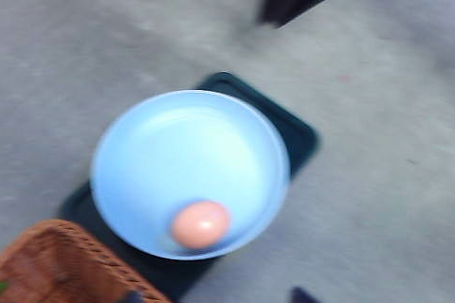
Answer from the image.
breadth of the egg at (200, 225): 57 mm
